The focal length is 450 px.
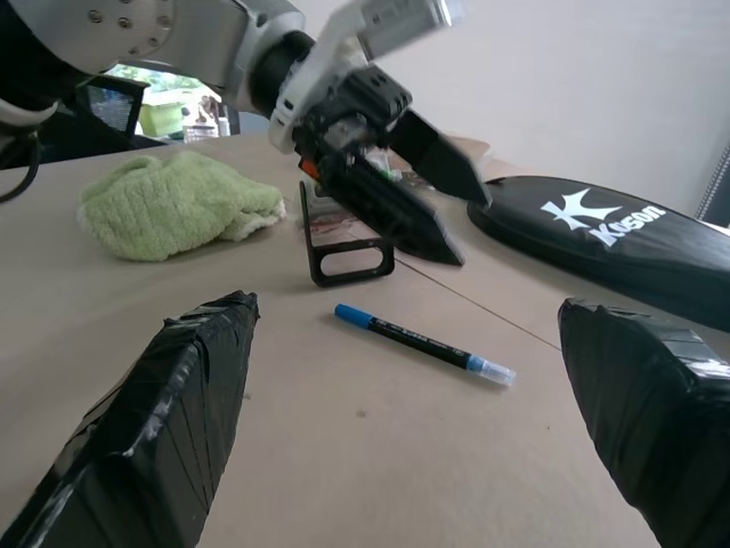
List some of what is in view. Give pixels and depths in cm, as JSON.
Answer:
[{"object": "holder", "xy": [345, 247], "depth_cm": 36.1}]

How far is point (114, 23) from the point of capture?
209 mm

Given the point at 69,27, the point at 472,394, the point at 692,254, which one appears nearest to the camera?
the point at 69,27

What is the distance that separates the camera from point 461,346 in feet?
1.000

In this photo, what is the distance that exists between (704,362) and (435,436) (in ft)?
0.627

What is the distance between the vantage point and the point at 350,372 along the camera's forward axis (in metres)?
0.282

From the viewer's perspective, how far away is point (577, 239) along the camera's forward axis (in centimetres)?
37.0

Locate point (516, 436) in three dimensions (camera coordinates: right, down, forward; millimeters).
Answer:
(85, 88, 240)

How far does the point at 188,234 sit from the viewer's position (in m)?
0.395

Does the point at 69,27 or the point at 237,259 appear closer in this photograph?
the point at 69,27

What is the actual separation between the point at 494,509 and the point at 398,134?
207 millimetres

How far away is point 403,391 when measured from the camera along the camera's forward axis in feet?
0.882

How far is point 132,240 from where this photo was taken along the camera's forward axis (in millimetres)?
382

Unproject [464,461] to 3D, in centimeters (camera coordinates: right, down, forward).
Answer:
(5.4, 9.6, 22.7)

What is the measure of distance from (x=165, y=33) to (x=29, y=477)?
229 millimetres

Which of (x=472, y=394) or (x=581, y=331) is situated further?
(x=472, y=394)

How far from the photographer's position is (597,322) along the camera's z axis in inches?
3.37

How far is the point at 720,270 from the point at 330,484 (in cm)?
31.7
